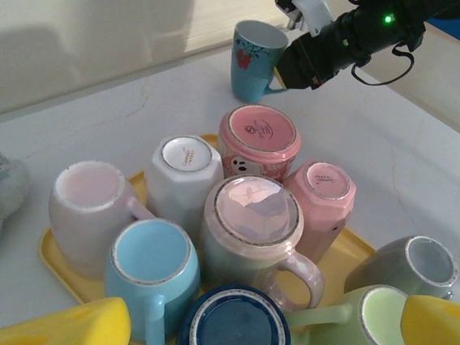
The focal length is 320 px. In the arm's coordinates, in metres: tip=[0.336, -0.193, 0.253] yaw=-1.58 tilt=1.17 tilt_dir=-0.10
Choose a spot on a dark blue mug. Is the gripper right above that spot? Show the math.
Dark blue mug: at (231, 342)
Spot straight below the gripper: below the image
Error right in the image: about 0.009 m
Error up in the image: about 0.034 m
Image right, in the arm's axes = (cos(yaw), sin(yaw)) = (cos(-1.58), sin(-1.58)) = (-0.009, -1.000)
Image up, in the arm's axes = (-sin(yaw), cos(yaw)) = (1.000, -0.009)
Move = error right * image right + error up * image up = 0.009 * (-0.009, -1.000) + 0.034 * (1.000, -0.009) = (0.034, -0.009) m
Goal = tip + move = (0.336, -0.193) + (0.034, -0.009) = (0.370, -0.202) m
Length of the move = sqrt(0.034^2 + (-0.009)^2) = 0.035 m
Lined up (within 0.02 m)? 0.035 >= 0.02, so no
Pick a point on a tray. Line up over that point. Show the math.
Tray: at (363, 245)
Spot straight below the gripper: below the image
Error right in the image: about 0.178 m
Error up in the image: about 0.181 m
Image right, in the arm's axes = (cos(yaw), sin(yaw)) = (cos(-1.58), sin(-1.58)) = (-0.009, -1.000)
Image up, in the arm's axes = (-sin(yaw), cos(yaw)) = (1.000, -0.009)
Move = error right * image right + error up * image up = 0.178 * (-0.009, -1.000) + 0.181 * (1.000, -0.009) = (0.179, -0.180) m
Goal = tip + move = (0.336, -0.193) + (0.179, -0.180) = (0.515, -0.373) m
Length of the move = sqrt(0.179^2 + (-0.180)^2) = 0.254 m
Lined up before moving (within 0.02 m)? 0.254 >= 0.02, so no
